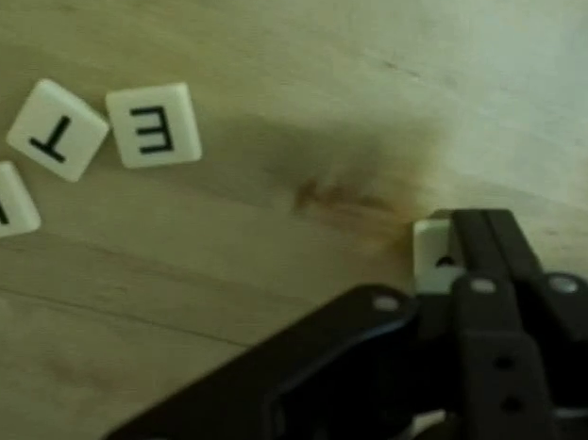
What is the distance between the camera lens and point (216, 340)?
193 millimetres

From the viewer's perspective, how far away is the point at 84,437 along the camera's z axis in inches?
8.36

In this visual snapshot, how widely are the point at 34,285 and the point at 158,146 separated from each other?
54 mm

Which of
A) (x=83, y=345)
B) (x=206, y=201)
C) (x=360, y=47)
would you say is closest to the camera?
(x=360, y=47)

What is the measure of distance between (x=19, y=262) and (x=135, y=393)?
0.049 metres

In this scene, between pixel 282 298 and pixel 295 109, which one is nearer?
pixel 295 109

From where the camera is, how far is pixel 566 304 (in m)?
0.118

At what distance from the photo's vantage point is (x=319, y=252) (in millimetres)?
178

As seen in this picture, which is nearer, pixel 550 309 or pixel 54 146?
pixel 550 309

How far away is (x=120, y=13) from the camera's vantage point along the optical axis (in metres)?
0.155

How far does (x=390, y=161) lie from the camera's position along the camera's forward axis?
165 mm

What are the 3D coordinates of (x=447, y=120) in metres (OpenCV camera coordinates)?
(0.036, -0.023, 0.159)

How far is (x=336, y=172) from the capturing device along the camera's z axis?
0.167 metres

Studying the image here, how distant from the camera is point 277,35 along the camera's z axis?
0.154 metres

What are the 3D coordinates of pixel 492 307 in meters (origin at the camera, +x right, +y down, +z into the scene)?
(0.034, 0.015, 0.118)

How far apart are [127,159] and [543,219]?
103mm

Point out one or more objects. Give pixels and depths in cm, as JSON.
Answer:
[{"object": "separate tile", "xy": [429, 254], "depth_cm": 16.9}]
